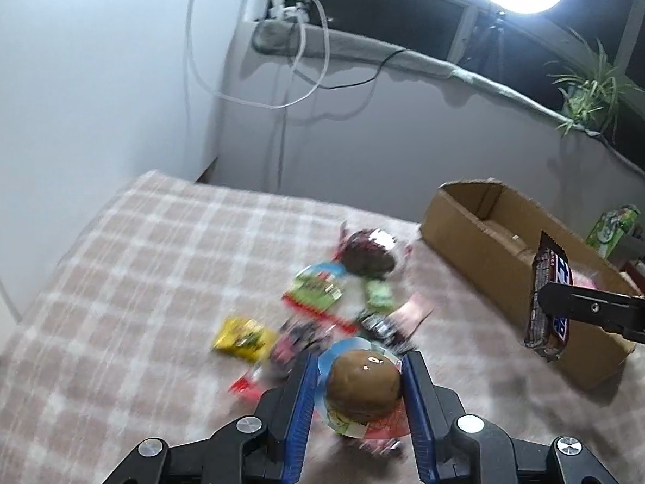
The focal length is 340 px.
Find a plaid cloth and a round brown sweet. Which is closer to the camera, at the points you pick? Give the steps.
Plaid cloth: pixel (107, 364), depth ≈ 16.2 cm
Round brown sweet: pixel (364, 385), depth ≈ 10.6 cm
Compare the depths: 10.6 < 16.2
Closer to the camera: round brown sweet
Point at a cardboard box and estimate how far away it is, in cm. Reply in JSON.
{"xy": [473, 221], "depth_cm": 30.1}
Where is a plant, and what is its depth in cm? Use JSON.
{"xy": [590, 93], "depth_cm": 59.1}
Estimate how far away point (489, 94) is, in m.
0.64
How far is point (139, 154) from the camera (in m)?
0.33
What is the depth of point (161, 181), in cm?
31.9
